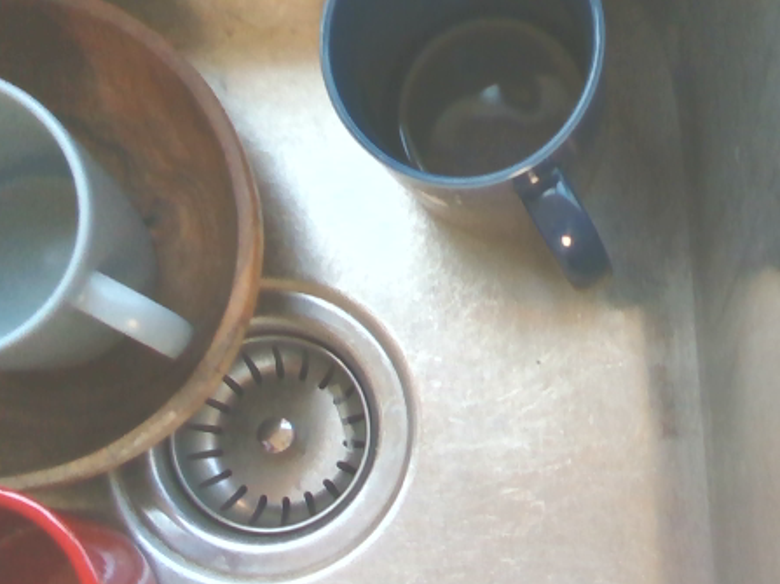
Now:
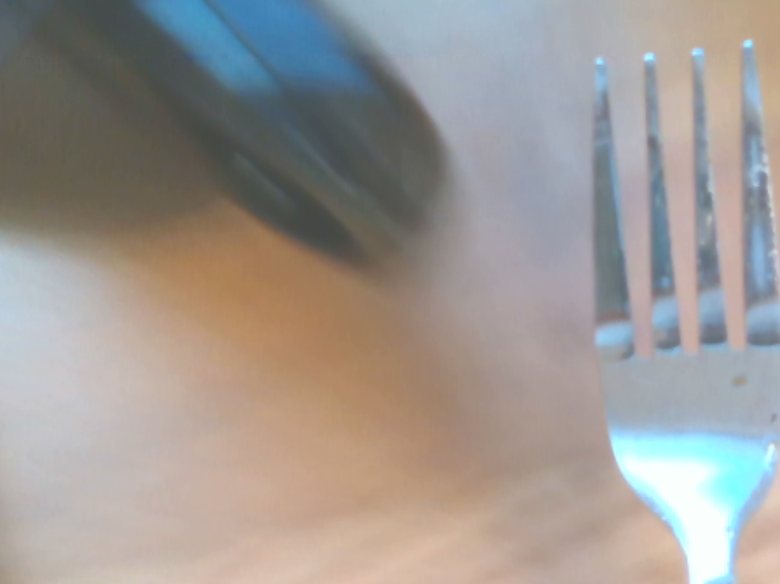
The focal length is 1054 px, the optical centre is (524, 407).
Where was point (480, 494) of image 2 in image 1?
out of view
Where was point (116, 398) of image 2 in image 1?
out of view
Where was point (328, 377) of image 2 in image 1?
out of view
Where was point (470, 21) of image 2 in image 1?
out of view
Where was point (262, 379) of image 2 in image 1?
out of view
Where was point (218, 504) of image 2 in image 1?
out of view
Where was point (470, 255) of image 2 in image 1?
out of view
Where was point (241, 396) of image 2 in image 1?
out of view
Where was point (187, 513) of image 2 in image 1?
out of view
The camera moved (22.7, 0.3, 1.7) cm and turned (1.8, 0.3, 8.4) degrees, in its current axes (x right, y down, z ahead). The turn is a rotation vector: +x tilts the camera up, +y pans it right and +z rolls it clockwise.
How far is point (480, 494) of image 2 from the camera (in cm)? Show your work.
In image 1: out of view, so can't triangulate
Depth ≈ 20.1 cm
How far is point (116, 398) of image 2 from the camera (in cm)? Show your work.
In image 1: out of view, so can't triangulate
Depth ≈ 20.8 cm
